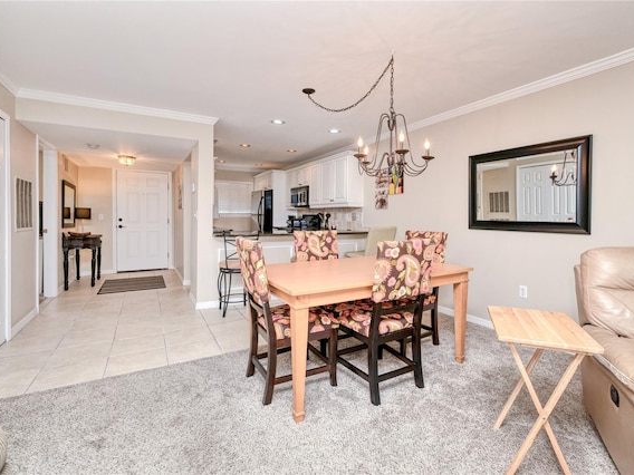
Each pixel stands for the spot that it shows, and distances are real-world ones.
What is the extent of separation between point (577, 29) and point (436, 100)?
4.43 feet

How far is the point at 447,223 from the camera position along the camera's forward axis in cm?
380

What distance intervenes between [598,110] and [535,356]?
2167mm

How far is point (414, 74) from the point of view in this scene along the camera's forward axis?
8.91 feet

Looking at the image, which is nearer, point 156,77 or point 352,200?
point 156,77

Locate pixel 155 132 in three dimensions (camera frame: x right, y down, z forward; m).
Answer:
(-1.83, -1.20, 3.75)

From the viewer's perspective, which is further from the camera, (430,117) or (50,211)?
(50,211)

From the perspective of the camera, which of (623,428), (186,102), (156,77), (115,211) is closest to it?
(623,428)

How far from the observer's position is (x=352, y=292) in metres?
1.99

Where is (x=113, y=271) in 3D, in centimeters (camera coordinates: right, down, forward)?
(-400, 67, 650)

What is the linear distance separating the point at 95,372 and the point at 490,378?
9.32 ft

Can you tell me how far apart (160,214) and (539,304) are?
671 centimetres

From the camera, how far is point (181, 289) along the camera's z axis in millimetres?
5172

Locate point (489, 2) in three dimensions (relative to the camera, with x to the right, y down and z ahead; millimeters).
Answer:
(982, -1336, 1829)

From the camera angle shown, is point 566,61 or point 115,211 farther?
point 115,211

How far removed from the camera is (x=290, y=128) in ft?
14.4

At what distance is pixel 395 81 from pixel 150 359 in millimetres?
3126

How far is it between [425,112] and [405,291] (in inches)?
101

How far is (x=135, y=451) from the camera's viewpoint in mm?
1606

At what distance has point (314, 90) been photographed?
3083 millimetres

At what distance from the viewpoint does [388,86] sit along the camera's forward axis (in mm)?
2965

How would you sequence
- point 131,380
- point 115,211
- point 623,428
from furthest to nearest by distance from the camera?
point 115,211, point 131,380, point 623,428

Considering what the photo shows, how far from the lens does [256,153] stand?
602cm
